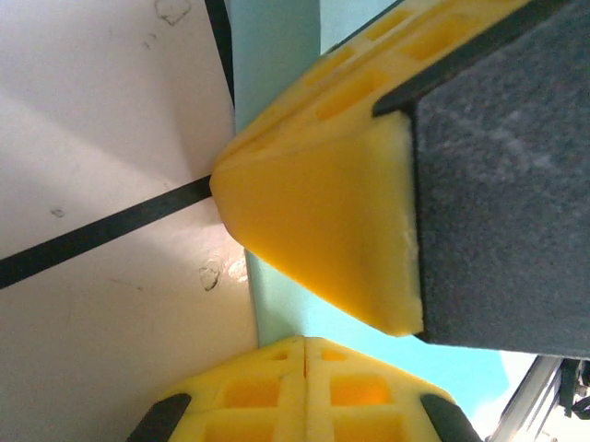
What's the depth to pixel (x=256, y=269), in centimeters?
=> 8.0 cm.
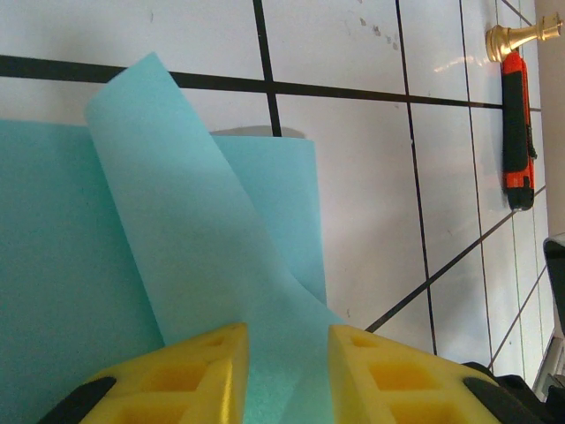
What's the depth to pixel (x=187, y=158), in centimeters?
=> 8.2 cm.
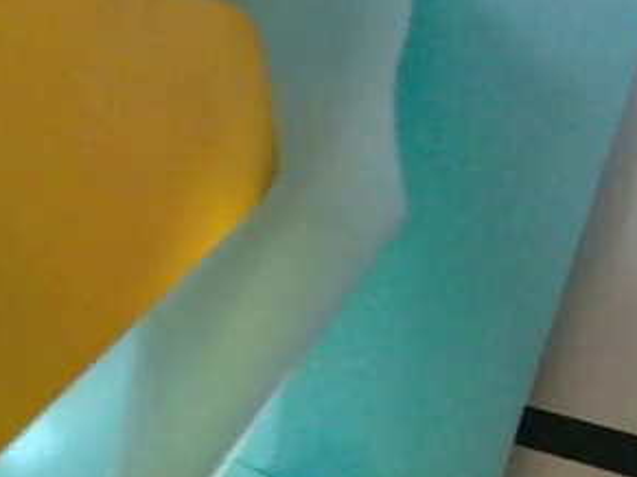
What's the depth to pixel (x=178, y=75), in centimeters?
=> 6.2 cm.
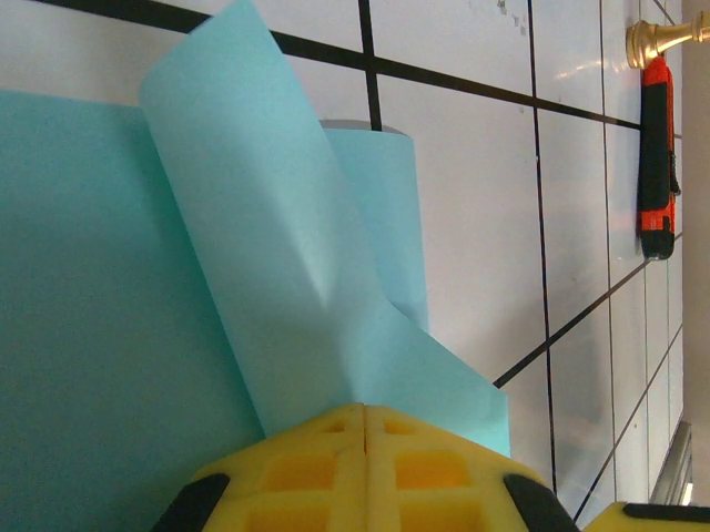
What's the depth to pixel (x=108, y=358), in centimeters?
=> 6.3 cm.
